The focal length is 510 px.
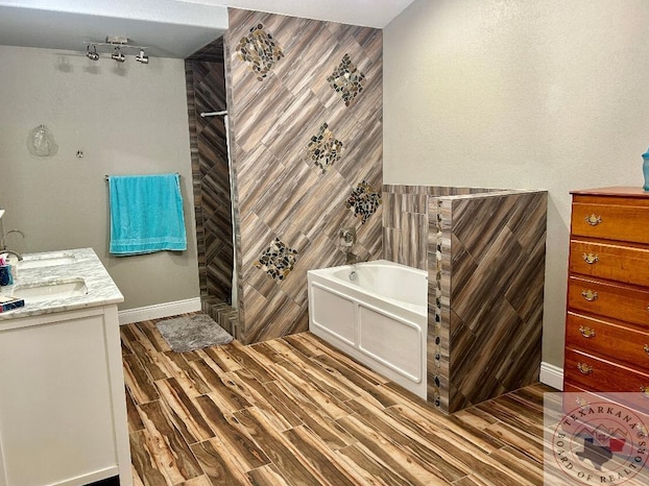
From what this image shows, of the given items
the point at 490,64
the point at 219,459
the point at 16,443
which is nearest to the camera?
the point at 16,443

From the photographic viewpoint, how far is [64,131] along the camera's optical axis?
4201mm

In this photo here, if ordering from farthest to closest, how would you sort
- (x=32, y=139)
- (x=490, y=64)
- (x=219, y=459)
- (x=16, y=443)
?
(x=32, y=139)
(x=490, y=64)
(x=219, y=459)
(x=16, y=443)

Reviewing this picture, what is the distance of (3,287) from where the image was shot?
8.05ft

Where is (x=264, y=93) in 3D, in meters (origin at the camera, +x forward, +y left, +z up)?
(3.97, 0.47, 1.17)

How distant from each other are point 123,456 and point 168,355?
1.64 m

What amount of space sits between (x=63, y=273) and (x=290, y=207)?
72.1 inches

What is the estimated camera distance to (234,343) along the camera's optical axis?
416cm

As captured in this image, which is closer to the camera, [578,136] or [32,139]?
[578,136]

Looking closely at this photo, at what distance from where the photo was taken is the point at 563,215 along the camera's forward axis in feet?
10.1

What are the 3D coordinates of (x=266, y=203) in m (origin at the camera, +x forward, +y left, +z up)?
(4.09, 0.47, 0.32)

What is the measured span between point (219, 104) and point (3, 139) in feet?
5.98

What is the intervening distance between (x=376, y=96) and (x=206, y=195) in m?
1.86

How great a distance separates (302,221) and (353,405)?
170 cm

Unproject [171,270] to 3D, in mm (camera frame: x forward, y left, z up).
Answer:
(4825, 1457, -263)

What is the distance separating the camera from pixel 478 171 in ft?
11.8

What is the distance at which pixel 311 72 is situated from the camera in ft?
13.6

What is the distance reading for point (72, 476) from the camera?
2.23m

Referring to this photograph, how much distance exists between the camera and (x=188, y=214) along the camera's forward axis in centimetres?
486

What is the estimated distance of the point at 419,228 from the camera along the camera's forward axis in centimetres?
415

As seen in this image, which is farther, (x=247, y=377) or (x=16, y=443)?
(x=247, y=377)

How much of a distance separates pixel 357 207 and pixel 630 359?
8.53ft

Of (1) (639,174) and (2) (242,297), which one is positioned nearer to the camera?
(1) (639,174)
